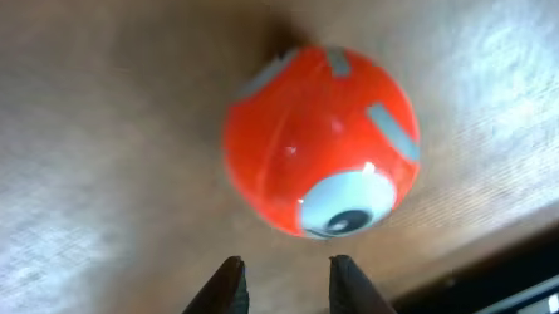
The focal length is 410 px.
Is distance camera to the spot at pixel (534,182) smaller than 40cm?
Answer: yes
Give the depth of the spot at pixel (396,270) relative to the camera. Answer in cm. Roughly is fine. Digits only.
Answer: 21
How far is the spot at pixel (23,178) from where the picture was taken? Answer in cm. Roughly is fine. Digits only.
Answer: 16
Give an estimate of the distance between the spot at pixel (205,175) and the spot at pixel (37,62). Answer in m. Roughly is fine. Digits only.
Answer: 0.07
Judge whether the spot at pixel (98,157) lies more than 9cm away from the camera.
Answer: yes
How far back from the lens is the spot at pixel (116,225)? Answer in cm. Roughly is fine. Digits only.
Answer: 17
